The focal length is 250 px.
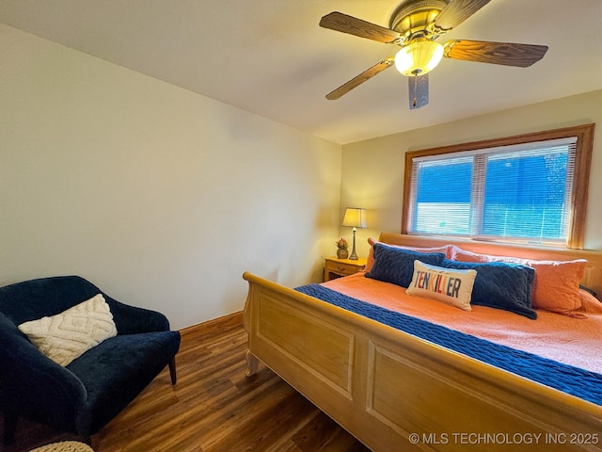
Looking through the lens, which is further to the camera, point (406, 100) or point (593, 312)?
point (406, 100)

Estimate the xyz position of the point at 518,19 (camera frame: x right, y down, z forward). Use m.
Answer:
(1.23, -1.17, 1.40)

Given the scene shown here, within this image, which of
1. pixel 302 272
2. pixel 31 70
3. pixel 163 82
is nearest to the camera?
pixel 31 70

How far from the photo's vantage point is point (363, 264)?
3.25 meters

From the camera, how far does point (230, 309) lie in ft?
9.30

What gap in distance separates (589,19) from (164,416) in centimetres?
342

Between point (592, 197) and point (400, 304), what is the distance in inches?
78.1

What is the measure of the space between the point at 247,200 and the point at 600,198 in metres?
3.26

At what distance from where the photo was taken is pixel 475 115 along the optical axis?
2701mm

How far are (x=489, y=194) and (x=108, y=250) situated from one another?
146 inches

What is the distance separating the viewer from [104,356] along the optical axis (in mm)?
1448

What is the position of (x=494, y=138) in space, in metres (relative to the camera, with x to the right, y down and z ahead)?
(2.04, -0.92, 2.61)

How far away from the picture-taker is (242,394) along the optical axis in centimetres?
179

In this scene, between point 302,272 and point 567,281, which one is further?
point 302,272

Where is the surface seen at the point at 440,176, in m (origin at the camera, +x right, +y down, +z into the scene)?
(1.71, -0.60, 3.03)

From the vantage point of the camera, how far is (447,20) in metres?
1.15

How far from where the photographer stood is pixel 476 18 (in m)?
1.40

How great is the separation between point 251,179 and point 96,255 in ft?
5.24

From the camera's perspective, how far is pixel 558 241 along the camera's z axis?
7.59 feet

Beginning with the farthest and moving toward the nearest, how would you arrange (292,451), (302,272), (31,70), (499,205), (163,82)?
(302,272)
(499,205)
(163,82)
(31,70)
(292,451)

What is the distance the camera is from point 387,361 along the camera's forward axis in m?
1.14

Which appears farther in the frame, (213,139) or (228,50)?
(213,139)

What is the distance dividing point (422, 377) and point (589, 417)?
464 millimetres
